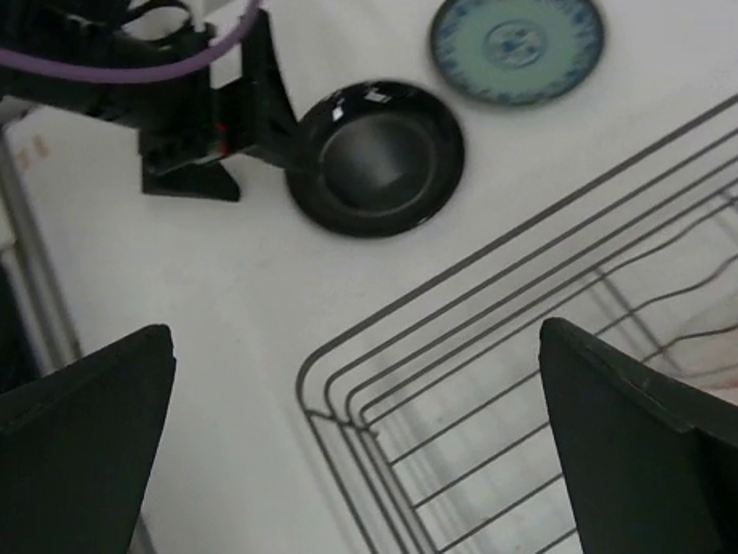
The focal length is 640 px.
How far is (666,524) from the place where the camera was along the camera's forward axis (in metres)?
0.086

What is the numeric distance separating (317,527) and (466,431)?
11.9 cm

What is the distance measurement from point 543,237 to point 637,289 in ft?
0.251

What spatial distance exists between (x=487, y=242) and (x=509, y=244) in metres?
0.017

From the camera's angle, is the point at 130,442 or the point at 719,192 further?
the point at 719,192

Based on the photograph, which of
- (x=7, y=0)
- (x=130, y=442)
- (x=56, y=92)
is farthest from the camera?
(x=56, y=92)

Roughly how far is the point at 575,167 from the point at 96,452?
0.451m

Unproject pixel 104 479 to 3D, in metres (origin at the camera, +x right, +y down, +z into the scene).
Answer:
(-0.047, 0.036, 0.114)

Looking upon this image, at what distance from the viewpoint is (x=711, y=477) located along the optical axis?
0.240 ft

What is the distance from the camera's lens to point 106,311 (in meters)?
0.520

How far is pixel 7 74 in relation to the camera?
318mm

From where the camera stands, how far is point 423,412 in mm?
445

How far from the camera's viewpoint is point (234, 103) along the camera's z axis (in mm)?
412

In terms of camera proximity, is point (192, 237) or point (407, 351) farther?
point (192, 237)

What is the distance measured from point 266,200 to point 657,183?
311 millimetres

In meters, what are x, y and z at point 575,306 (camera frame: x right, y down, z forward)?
(0.148, 0.021, 0.452)

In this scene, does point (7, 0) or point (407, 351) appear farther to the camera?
point (407, 351)

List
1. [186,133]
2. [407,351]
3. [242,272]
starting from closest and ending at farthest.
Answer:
1. [186,133]
2. [407,351]
3. [242,272]

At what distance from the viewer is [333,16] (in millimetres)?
594

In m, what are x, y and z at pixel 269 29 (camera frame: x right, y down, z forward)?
(-0.066, -0.165, 0.416)

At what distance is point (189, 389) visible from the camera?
0.483 m

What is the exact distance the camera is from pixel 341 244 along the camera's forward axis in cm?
50.4

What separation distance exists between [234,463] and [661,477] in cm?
40.7
